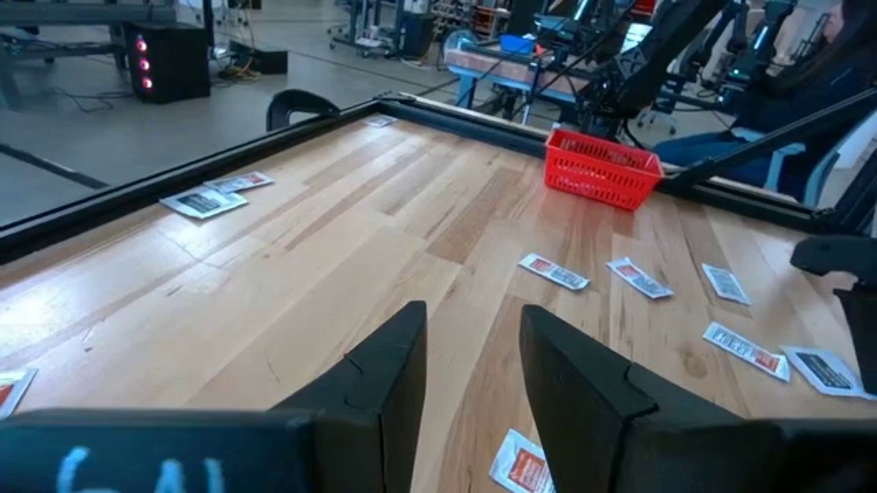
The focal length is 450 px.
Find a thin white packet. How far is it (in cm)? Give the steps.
Position in the image: (537, 264)
Edge pixels: (523, 257), (582, 287)
Span in the image = sqrt((582 - 523)**2 + (287 - 257)**2) = 66 px
Real span ~ 6.1 cm
Depth = focal length * real span / span in the image = 450 * 6.1 / 66 = 41.6 cm
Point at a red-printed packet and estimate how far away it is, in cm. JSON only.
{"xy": [772, 362], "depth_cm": 36.0}
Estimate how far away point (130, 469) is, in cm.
3.5
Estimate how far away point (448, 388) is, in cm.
28.0
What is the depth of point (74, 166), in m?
1.98
